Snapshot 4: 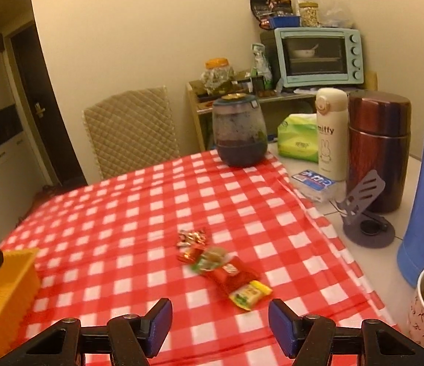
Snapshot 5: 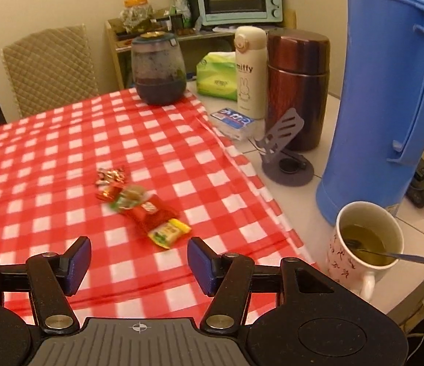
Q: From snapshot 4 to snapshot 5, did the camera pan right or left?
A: right
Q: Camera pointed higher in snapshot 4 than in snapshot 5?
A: yes
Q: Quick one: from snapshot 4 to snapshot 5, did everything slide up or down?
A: up
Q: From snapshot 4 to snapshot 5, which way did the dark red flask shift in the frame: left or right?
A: left
